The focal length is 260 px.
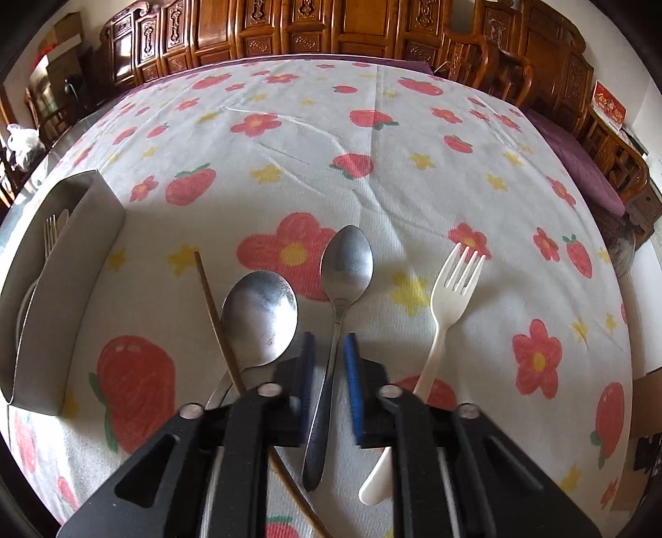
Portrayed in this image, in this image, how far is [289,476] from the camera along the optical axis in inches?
3.76

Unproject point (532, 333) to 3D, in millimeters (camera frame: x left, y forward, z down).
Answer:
(-139, 131, 37)

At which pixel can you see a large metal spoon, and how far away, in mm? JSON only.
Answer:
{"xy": [261, 315], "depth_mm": 123}

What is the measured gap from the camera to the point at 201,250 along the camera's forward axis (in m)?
0.156

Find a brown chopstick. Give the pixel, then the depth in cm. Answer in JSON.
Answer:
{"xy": [209, 298], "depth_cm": 13.4}

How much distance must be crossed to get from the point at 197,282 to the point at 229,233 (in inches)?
1.57

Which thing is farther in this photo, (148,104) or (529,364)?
(148,104)

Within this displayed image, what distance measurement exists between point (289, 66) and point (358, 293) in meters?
0.471

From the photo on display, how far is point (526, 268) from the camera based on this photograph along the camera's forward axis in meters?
0.155

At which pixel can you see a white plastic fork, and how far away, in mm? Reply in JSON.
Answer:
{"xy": [455, 282], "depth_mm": 138}

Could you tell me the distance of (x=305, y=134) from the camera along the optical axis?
0.220m

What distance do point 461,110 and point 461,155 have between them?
0.150 meters

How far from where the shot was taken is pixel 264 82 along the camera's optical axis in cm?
30.6

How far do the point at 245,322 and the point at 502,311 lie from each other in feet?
0.516

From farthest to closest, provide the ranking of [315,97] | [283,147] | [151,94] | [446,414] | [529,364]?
[151,94] > [315,97] > [283,147] > [529,364] > [446,414]

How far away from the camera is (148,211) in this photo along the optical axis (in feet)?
0.577

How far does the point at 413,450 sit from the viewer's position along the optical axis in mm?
52

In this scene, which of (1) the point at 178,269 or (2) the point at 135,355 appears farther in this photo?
(1) the point at 178,269

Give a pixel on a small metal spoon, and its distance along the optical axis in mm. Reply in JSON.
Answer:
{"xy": [348, 259], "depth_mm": 140}

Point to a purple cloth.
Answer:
(579, 162)

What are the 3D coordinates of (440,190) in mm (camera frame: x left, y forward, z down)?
(-91, 187, -73)

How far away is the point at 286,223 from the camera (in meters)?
0.167
